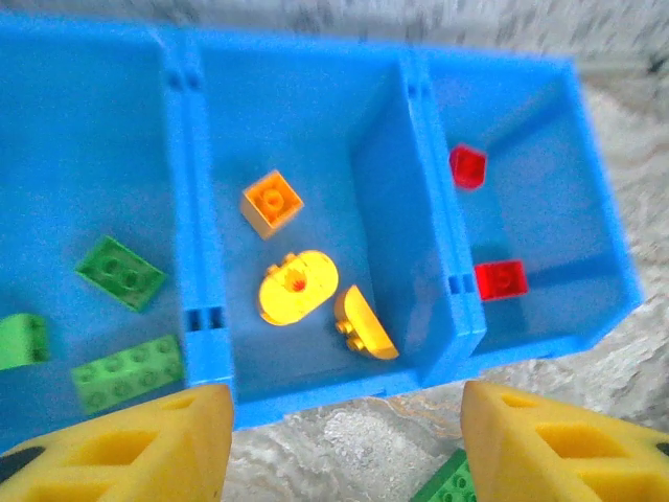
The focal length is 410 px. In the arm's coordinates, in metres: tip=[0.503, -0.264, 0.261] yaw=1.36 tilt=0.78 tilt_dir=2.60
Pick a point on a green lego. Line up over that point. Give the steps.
Green lego: at (112, 267)
Where the gripper would land: (248, 382)
Error right in the image ~ -0.099 m
Error up in the image ~ 0.077 m
Image right, in the arm's axes = (cos(yaw), sin(yaw)) = (cos(1.36), sin(1.36)) = (0.209, 0.978)
Image up, in the arm's axes = (-sin(yaw), cos(yaw)) = (-0.978, 0.209)
Move = error right * image right + error up * image up = -0.099 * (0.209, 0.978) + 0.077 * (-0.978, 0.209) = (-0.096, -0.081) m
New position = tip + move = (0.503, -0.264) + (-0.096, -0.081) = (0.407, -0.345) m
Length of the move = sqrt((-0.096)**2 + (-0.081)**2) = 0.126 m
Lined up before moving (within 0.02 m)? 0.126 >= 0.02, so no
